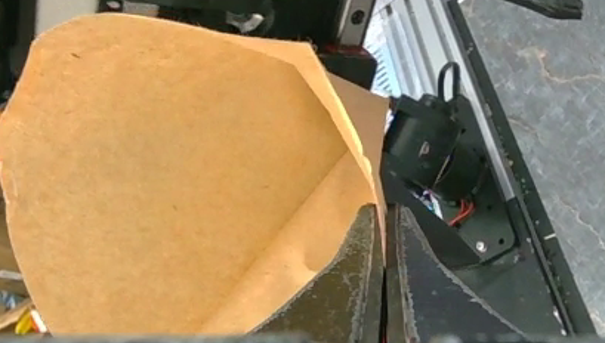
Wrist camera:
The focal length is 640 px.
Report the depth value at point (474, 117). around 27.2 in
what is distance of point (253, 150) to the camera around 6.0 in
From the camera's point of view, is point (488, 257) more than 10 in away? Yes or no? yes
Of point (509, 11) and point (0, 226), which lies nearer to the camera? point (509, 11)
